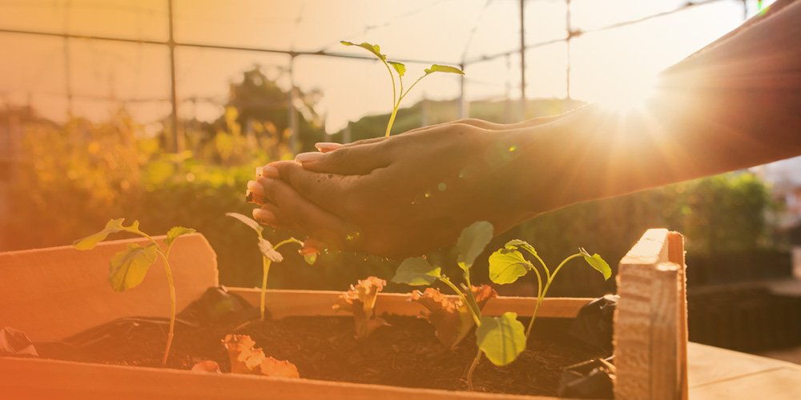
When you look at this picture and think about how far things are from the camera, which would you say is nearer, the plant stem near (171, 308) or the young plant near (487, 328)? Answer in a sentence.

Between the plant stem near (171, 308) and the young plant near (487, 328), the one that comes first in depth is the young plant.

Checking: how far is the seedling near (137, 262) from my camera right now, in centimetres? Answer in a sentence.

Along the camera's viewing axis, the seedling near (137, 262) is 54.2 centimetres out.

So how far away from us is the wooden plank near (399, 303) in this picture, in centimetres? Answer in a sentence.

Looking through the camera, the wooden plank near (399, 303) is about 66.0 centimetres away.

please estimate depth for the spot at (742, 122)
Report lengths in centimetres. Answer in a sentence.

Relative to the camera, the spot at (742, 122) sits at a depth of 46.8 centimetres.

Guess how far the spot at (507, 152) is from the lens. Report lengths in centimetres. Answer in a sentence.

From where the picture was taken, the spot at (507, 152) is about 48.2 centimetres away.

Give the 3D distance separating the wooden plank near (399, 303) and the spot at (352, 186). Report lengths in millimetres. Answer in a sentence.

The segment joining the wooden plank near (399, 303) and the spot at (352, 186) has a length of 188 millimetres.

